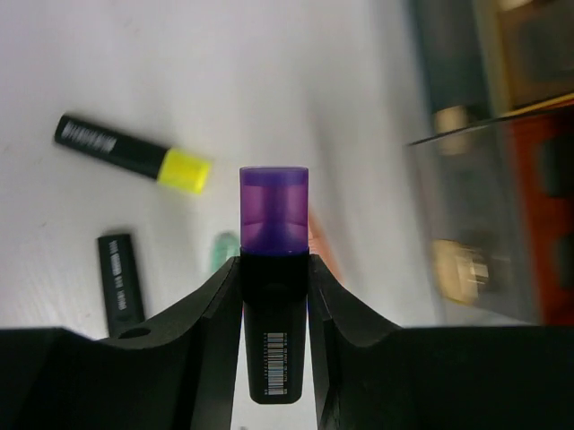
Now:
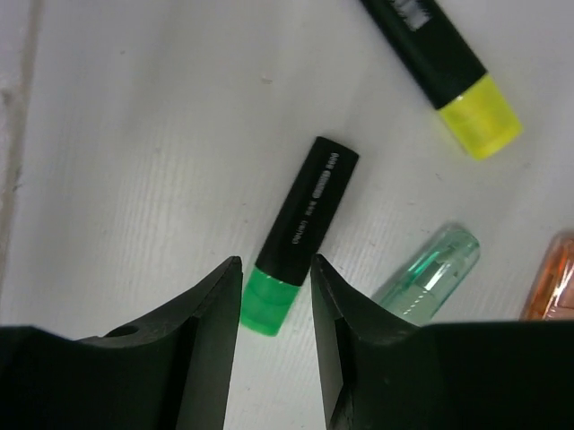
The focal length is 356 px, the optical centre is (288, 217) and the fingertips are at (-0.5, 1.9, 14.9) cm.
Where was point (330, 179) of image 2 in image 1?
[120, 257]
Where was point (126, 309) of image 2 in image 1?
out of view
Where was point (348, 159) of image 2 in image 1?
[123, 240]
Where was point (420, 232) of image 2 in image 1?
[202, 251]
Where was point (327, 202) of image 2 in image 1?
[128, 271]
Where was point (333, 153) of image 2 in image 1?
[111, 242]
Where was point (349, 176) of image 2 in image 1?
[131, 248]
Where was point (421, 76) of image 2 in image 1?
[133, 170]
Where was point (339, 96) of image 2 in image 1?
[95, 208]
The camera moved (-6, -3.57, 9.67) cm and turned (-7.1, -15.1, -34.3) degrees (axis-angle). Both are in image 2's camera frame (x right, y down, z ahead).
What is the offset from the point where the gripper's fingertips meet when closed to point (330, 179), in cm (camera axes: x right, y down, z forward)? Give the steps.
Same point in image 1: (120, 257)
Lens distortion: small
Without the rotation = (120, 257) rotated by (7.1, 15.1, 34.3) degrees = (237, 146)
Shift in x = 237 - 330 = -93 px
Pixels from centre = 237 - 288 = -51 px
Depth = (focal length · move right - pixels from centre · move ahead) / shift = (356 · (-6) - (-51) · 9.67) / (-93) = (-2136 - (-493.17)) / (-93) = -1642.83 / (-93) = 17.7 cm
Right of the camera = (x - centre x) · depth / focal length = (330 - 288) · 17.7 / 356 = 2.1 cm
Down from the camera = (y - centre y) · depth / focal length = (179 - 217) · 17.7 / 356 = -1.9 cm
From the fingertips = (right, down, depth) - fingertips = (2.1, -1.9, 17.7) - (-0.5, 1.9, 14.9) = (2.6, -3.8, 2.8) cm
If I closed now, would that point be between the fingertips? no
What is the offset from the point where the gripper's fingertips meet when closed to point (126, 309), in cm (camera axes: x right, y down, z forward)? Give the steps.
Same point in image 1: out of view, so can't triangulate
Depth ≈ 19.8 cm
Right of the camera = (x - centre x) · depth / focal length = (126 - 288) · 19.8 / 356 = -9.0 cm
Down from the camera = (y - centre y) · depth / focal length = (309 - 217) · 19.8 / 356 = 5.1 cm
From the fingertips = (right, down, depth) - fingertips = (-9.0, 5.1, 19.8) - (-0.5, 1.9, 14.9) = (-8.5, 3.2, 4.9) cm
If I closed now, would that point be between the fingertips? no
